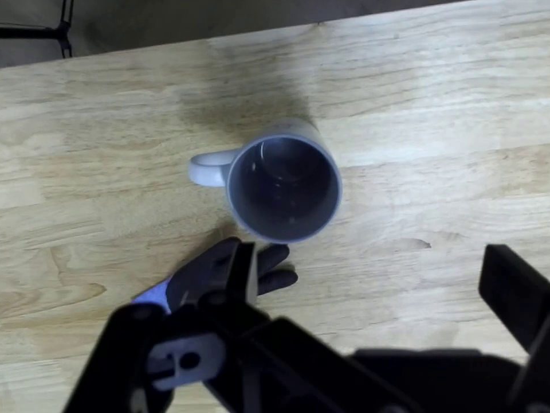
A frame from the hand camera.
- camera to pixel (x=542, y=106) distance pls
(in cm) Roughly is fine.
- 39 centimeters.
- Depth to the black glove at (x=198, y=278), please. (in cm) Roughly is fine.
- 46 centimeters.
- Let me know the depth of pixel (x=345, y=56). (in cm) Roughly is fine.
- 39 centimeters.
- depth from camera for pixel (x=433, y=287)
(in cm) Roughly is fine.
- 47 centimeters.
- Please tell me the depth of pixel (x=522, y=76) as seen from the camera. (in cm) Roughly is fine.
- 38 centimeters.
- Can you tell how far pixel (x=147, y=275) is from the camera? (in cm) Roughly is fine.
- 49 centimeters.
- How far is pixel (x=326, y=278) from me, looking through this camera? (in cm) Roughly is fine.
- 47 centimeters.
